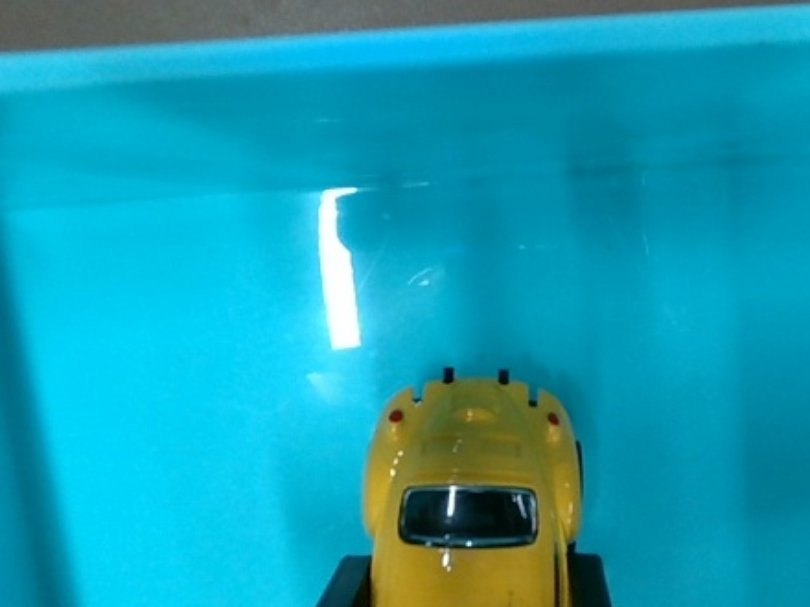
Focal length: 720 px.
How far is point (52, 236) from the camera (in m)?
0.177
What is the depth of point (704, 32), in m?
0.083
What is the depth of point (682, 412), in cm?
18.7
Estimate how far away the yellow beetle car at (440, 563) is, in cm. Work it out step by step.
Physical size ≈ 3.8 cm
Edges: (372, 563), (566, 563)
Apparent size = 566 − 372 = 194 px
Depth = focal length × physical size / apparent size = 720 × 3.8 / 194 = 14.1 cm
